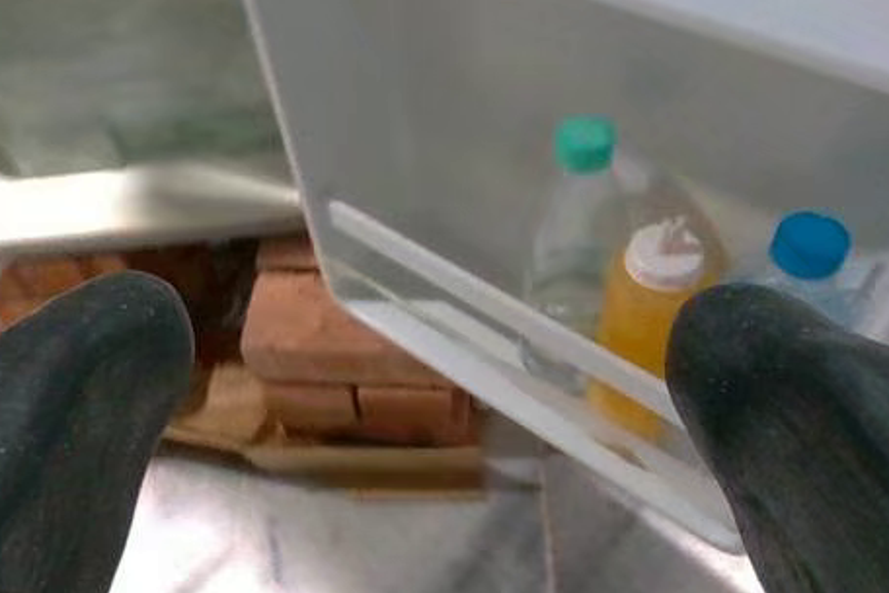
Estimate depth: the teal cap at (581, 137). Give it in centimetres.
Looks like 38.6 cm.
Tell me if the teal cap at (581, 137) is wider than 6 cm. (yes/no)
no
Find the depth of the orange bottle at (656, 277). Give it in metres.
Maybe 0.391 m.
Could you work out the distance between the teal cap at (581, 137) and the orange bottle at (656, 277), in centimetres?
The distance is about 7.8 cm.
